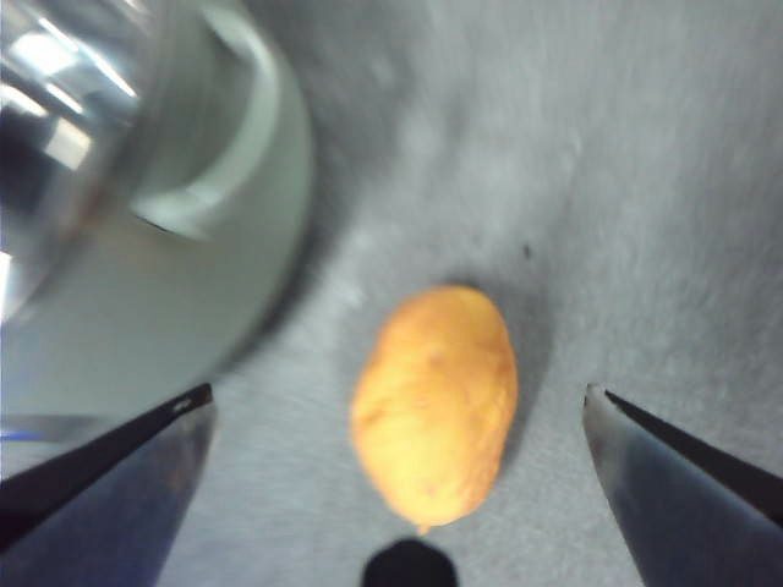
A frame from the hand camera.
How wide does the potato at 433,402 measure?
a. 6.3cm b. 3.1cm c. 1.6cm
a
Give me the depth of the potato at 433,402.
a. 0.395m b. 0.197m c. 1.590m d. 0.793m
b
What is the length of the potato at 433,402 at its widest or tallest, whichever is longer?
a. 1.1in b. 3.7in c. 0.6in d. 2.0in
b
